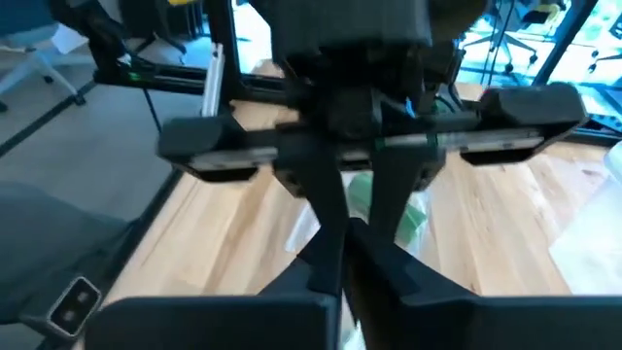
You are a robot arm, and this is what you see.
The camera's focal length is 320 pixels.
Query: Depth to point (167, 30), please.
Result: The z-distance from the camera to point (167, 30) is 92.4 inches.
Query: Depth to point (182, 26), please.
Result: The z-distance from the camera to point (182, 26) is 96.2 inches.
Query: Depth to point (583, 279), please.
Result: The z-distance from the camera to point (583, 279) is 14.5 inches.
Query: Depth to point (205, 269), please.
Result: The z-distance from the camera to point (205, 269) is 14.0 inches.
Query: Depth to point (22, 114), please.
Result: The z-distance from the camera to point (22, 114) is 67.8 inches.
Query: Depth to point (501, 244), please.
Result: The z-distance from the camera to point (501, 244) is 15.8 inches.
